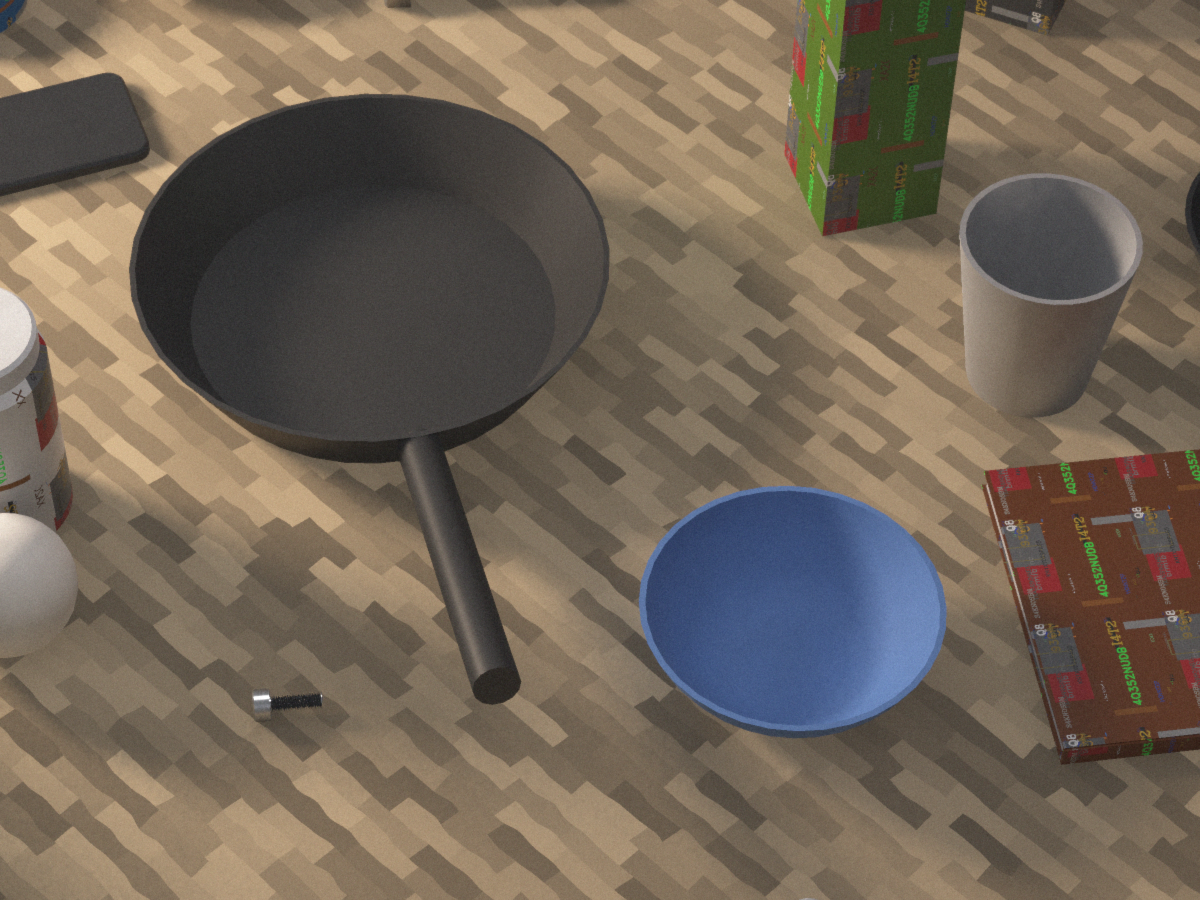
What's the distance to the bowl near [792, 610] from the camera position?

1.45 m

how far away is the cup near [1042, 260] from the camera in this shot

1.55 m

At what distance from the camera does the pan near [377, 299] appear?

1.58 m

